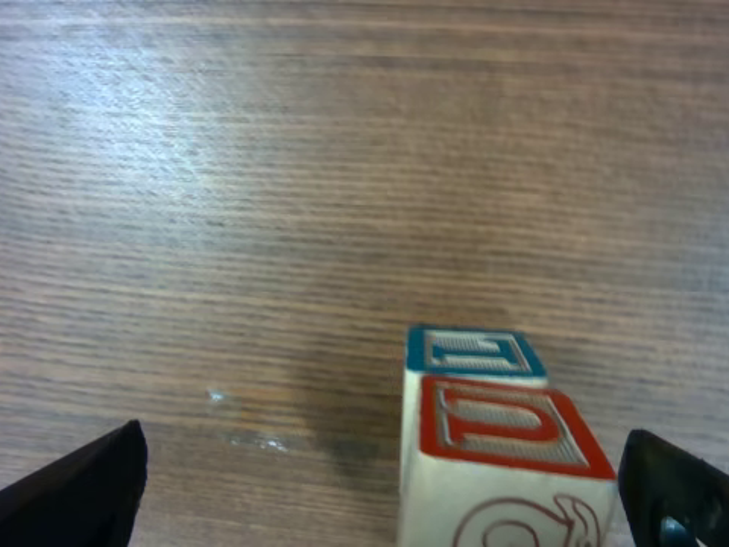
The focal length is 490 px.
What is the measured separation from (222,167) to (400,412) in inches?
3.22

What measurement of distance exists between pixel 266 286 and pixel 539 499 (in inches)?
3.49

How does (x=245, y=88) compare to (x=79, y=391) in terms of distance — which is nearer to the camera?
(x=245, y=88)

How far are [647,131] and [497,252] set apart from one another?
0.05 m

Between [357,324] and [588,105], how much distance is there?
80 mm

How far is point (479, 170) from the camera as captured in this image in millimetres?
123

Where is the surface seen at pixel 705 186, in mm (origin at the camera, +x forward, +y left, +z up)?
(118, -84, 22)

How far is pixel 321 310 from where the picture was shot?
0.442 feet

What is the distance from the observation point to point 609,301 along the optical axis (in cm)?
12.5

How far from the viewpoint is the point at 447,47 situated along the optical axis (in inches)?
4.68

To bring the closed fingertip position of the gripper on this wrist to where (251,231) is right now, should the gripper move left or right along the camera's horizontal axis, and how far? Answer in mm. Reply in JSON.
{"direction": "left", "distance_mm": 33}

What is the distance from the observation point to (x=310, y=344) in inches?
5.38

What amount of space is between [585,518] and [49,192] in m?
0.15

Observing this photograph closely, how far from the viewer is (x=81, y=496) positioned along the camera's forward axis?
0.254 feet

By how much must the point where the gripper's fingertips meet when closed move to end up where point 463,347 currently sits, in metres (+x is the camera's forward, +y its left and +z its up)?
(0.022, -0.021, 0.017)

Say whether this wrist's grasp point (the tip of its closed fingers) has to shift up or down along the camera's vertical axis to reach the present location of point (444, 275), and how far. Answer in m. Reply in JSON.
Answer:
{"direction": "up", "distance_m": 0.034}

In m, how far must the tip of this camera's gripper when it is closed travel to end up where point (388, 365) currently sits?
0.04

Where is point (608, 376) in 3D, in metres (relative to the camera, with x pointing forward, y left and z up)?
(0.129, -0.065, -0.027)

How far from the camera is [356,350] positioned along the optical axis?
0.445 feet

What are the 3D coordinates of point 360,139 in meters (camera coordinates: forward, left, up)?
(0.125, 0.001, 0.034)

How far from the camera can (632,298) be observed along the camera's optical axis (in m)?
0.12

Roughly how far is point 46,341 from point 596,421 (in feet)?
0.52

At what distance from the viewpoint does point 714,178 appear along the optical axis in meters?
0.12

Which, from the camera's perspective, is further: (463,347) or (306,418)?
(306,418)
